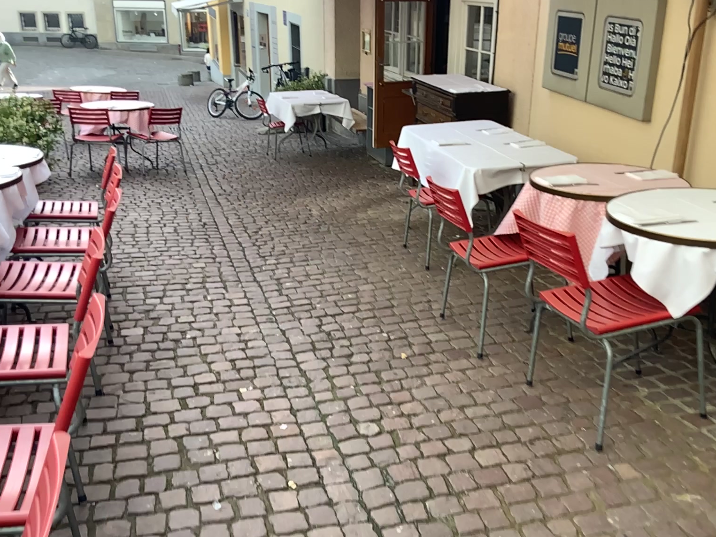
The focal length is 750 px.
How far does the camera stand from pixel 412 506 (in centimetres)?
232

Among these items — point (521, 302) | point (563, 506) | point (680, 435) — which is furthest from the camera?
point (521, 302)

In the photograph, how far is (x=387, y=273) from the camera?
4559 millimetres

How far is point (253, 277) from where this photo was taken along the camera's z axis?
4.56 metres

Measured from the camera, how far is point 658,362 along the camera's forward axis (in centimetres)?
322

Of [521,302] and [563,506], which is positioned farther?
[521,302]

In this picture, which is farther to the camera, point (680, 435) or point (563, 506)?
point (680, 435)

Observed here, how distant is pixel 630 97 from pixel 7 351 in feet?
12.5

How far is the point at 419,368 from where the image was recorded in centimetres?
327

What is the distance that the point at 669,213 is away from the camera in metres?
2.72

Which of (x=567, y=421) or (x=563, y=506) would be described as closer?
(x=563, y=506)

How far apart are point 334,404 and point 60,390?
3.34ft

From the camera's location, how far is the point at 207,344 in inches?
141

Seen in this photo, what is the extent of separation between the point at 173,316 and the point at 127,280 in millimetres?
665

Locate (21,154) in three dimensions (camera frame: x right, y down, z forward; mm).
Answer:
(-1861, -633, 4166)

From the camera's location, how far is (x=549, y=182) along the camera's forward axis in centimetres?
339

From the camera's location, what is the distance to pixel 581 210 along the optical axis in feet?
9.77

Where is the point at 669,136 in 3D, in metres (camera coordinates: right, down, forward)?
(1.78, -0.75, 4.23)

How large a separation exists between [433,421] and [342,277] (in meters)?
1.83

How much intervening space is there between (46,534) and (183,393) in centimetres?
210

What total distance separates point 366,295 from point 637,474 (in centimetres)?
205

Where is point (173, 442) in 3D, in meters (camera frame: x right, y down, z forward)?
(-0.65, 0.62, 2.68)

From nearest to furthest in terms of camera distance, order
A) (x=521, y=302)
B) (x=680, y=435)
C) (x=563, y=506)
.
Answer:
(x=563, y=506), (x=680, y=435), (x=521, y=302)
